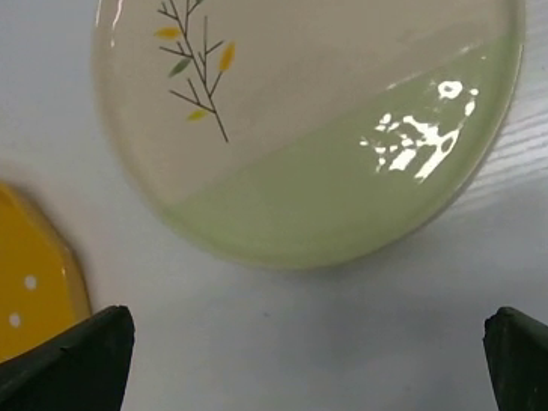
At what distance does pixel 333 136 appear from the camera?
0.27m

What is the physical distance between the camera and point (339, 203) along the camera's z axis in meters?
0.27

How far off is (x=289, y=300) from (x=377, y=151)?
8.4 cm

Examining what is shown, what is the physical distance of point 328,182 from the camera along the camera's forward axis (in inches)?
10.74

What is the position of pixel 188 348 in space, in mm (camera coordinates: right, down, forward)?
(-44, 75, 311)

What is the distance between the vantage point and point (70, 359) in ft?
0.37

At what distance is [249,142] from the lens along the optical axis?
0.29m

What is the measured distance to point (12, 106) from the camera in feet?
1.16

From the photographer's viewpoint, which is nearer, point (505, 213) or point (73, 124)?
point (505, 213)

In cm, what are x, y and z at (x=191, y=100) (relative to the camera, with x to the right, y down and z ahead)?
(-4.0, -5.2, 30.1)

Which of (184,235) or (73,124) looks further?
(73,124)

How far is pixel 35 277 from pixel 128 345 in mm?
214

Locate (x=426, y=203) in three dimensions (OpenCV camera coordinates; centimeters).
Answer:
(6.6, -0.1, 25.4)

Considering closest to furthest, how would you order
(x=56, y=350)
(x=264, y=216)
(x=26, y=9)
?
(x=56, y=350) → (x=264, y=216) → (x=26, y=9)

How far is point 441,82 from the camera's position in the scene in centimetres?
25.2

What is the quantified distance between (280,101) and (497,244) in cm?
11.8

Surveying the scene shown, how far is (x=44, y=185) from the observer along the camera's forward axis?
0.35m

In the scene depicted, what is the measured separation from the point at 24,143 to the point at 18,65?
0.146ft

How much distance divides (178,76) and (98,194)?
81 millimetres

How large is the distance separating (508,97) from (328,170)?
0.08 meters

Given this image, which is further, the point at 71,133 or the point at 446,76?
the point at 71,133

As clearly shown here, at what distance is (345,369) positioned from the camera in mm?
277

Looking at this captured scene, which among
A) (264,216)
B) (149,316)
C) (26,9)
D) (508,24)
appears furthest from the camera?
(26,9)
